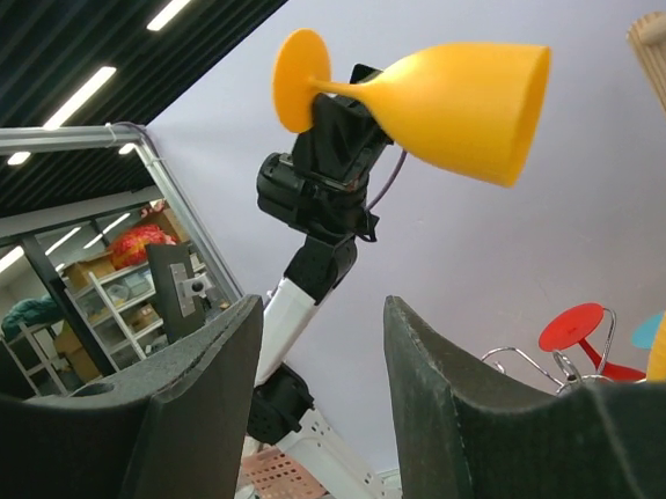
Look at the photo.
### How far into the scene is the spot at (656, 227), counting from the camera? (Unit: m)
I'd estimate 0.698 meters.

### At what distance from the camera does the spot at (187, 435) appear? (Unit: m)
The spot at (187, 435) sits about 0.078 meters away.

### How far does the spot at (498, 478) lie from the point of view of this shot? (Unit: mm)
The depth is 53 millimeters.

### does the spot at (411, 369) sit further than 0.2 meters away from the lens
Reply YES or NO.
NO

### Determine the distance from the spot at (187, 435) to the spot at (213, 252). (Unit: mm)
They're about 940 millimeters apart.

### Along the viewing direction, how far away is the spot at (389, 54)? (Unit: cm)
Roughly 76.9 centimeters from the viewpoint.

